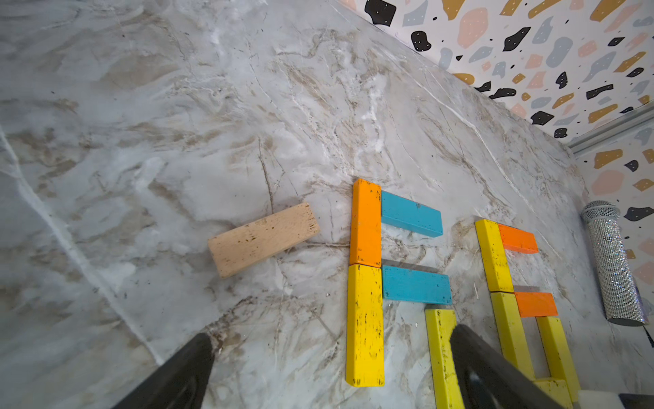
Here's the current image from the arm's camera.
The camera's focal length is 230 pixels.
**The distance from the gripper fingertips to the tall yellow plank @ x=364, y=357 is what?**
The straight-line distance between the gripper tips and the tall yellow plank @ x=364, y=357 is 115 mm.

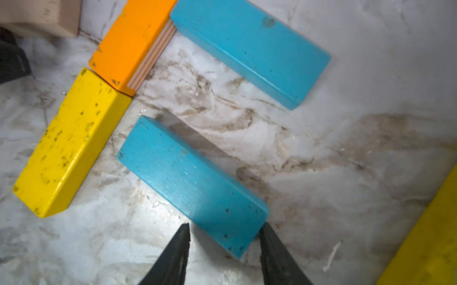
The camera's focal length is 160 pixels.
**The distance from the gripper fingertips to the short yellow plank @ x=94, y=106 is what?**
The straight-line distance between the gripper tips and the short yellow plank @ x=94, y=106 is 107 mm.

